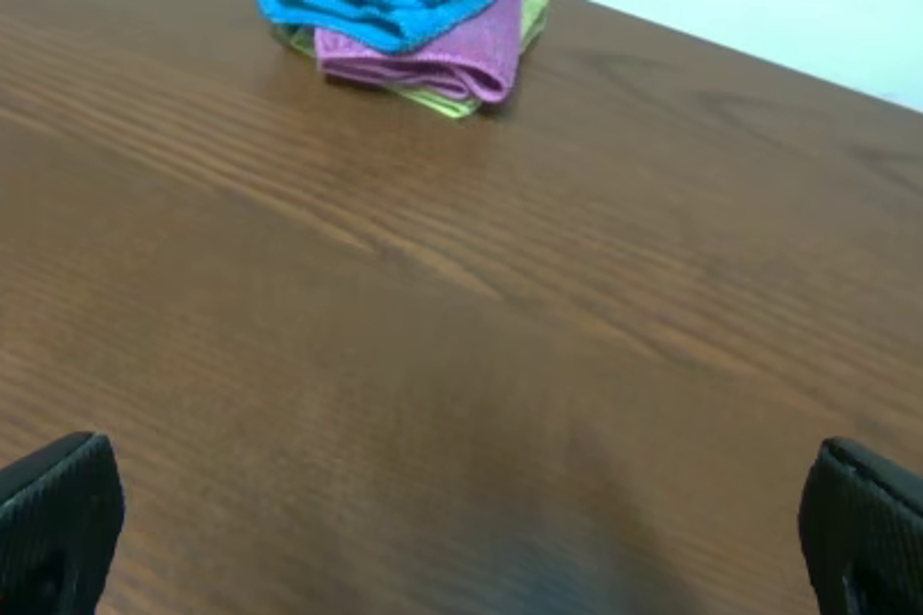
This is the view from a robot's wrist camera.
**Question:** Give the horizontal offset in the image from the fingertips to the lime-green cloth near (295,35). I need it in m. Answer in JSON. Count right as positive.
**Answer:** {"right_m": -0.093}

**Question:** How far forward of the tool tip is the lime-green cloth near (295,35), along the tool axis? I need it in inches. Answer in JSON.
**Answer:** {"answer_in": 14.2}

